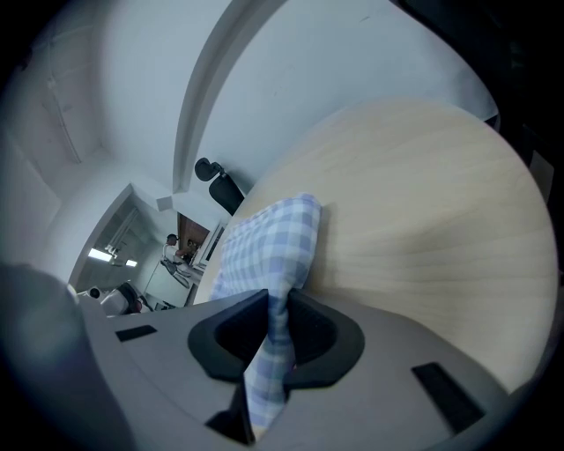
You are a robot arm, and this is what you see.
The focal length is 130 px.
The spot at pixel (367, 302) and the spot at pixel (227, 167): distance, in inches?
Around 53.1 in.
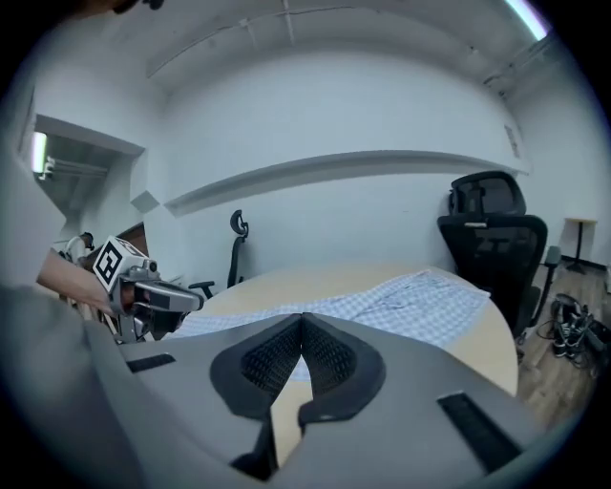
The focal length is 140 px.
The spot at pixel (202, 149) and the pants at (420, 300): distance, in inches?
Around 68.2 in.
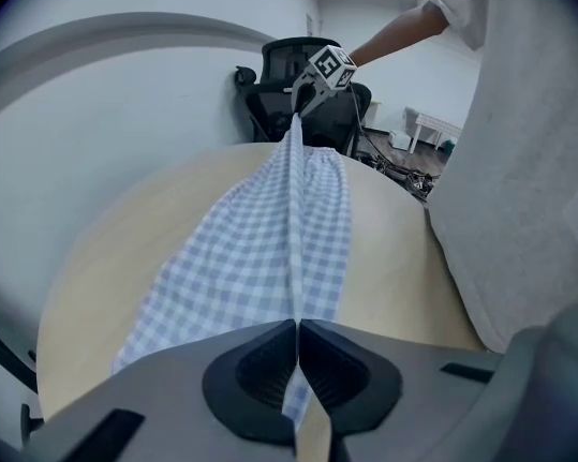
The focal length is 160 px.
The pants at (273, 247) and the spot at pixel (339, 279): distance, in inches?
Around 3.8 in.
